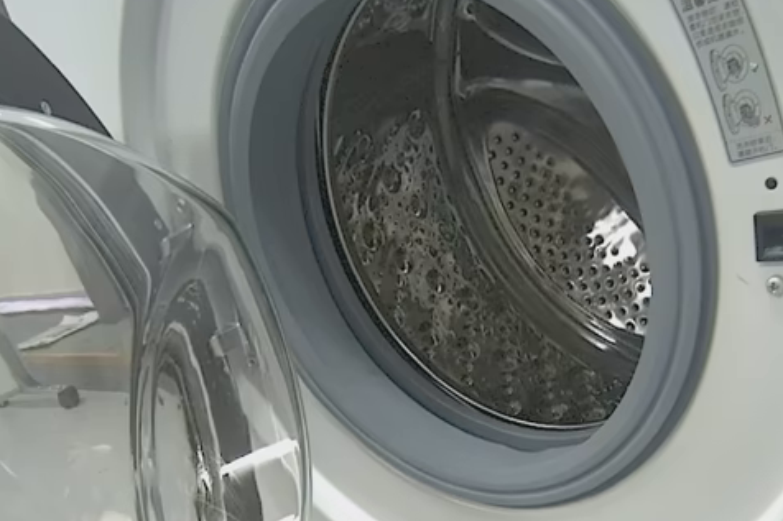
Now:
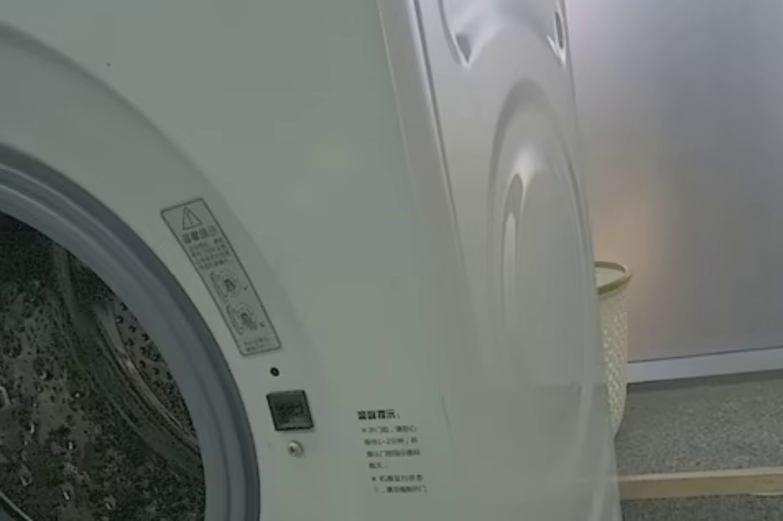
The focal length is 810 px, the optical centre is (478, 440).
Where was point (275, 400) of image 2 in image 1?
[764, 220]
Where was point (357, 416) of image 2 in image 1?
out of view
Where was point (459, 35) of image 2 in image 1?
out of view
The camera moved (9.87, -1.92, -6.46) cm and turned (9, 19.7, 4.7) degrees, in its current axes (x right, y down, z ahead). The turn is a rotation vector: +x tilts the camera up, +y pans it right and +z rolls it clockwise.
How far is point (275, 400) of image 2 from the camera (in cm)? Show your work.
Match in image 1: (764, 220)
Lens distortion: small
With the camera's turn undone = (764, 220) rotated by (-9, -19.7, -4.7) degrees = (458, 351)
Disparity in x = 458 - 275 = 183 px
Pixels from centre = 458 - 478 = -20 px
Depth = (focal length × move right - pixels from centre × move ahead) / disparity = (810 × 9.87 - (-20) × (-6.46)) / 183 = (7994.7 - 129.2) / 183 = 7865.5 / 183 = 43.0 cm
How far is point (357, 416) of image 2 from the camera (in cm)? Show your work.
Match in image 1: out of view, so can't triangulate
Depth by eye ≈ 40.3 cm
